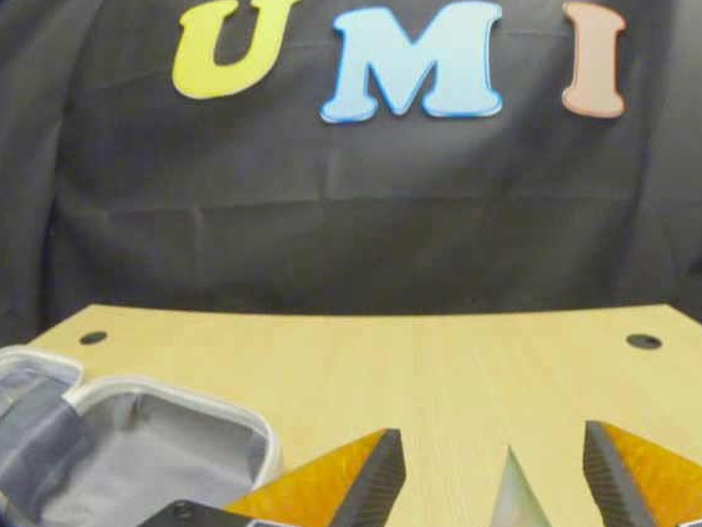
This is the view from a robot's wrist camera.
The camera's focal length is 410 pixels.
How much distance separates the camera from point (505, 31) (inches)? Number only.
25.5

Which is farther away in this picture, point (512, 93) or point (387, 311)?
point (387, 311)

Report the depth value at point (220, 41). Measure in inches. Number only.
31.5

